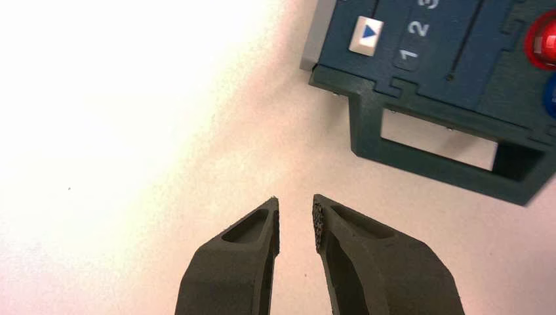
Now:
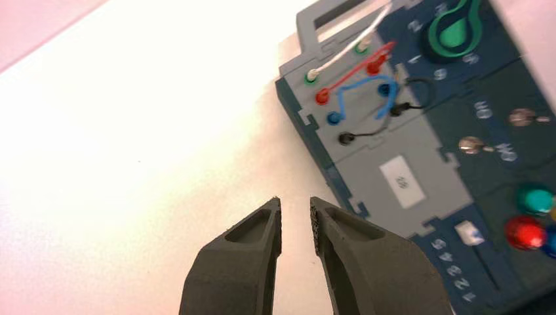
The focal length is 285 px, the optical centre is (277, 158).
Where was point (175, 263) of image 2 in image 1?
[143, 295]
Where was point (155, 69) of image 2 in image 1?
[43, 60]
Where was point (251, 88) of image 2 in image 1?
[179, 65]
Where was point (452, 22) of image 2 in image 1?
out of view
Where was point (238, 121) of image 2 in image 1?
[173, 114]
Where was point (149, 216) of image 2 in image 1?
[98, 248]
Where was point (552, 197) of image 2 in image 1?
out of view
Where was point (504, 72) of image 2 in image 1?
out of view
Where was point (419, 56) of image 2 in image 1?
out of view
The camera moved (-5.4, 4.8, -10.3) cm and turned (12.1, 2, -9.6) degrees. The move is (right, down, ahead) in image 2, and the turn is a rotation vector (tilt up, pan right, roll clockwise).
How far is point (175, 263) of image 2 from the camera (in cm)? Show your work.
In image 1: (143, 295)
Lens distortion: small
Corrected for the turn = (143, 295) rotated by (-12.1, -2, 9.6) degrees = (82, 352)
Parallax in x = 82 - 175 = -93 px
Pixels from centre = 82 - 277 = -195 px
Depth = (focal length * move right - pixels from centre * move ahead) / parallax = (285 * (-5.4) - (-195) * (-10.3)) / (-93) = (-1539 - 2008.5) / (-93) = -3547.5 / (-93) = 38.1 cm
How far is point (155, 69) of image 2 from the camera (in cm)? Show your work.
In image 1: (43, 60)
Lens distortion: small
Corrected for the turn = (43, 60) rotated by (-12.1, -2, 9.6) degrees = (55, 85)
Parallax in x = 55 - 155 = -100 px
Pixels from centre = 55 - 277 = -222 px
Depth = (focal length * move right - pixels from centre * move ahead) / parallax = (285 * (-5.4) - (-222) * (-10.3)) / (-100) = (-1539 - 2286.6) / (-100) = -3825.6 / (-100) = 38.3 cm
